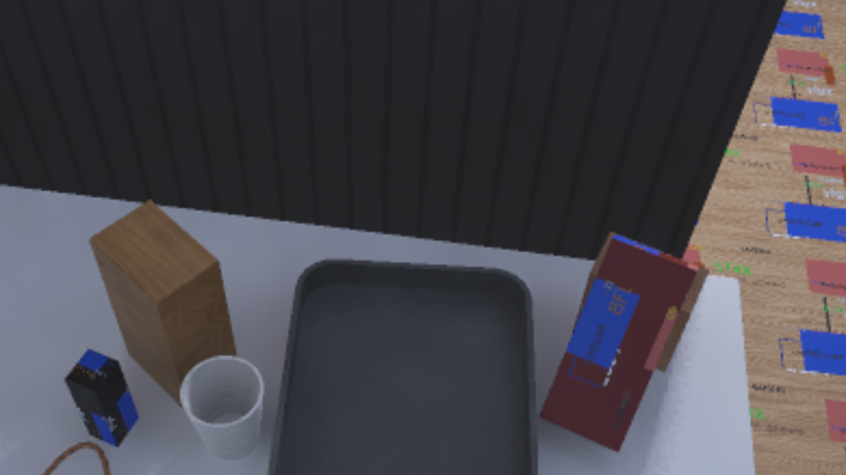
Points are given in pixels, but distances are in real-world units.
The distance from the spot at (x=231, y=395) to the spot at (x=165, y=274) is 0.160 m.
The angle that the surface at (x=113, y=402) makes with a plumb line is 0°.
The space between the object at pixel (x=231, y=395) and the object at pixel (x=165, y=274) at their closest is 0.010 m.
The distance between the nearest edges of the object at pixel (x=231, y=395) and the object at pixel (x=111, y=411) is 0.056 m.
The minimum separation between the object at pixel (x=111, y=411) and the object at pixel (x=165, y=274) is 0.036 m.
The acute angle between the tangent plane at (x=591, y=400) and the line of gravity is 43°.
